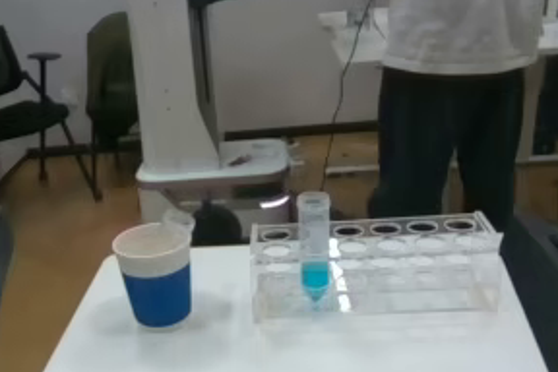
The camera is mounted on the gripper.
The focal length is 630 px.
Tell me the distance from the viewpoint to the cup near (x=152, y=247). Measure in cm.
63.4 centimetres

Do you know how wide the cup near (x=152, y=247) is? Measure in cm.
6.6 centimetres

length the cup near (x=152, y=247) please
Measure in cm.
10.4 centimetres

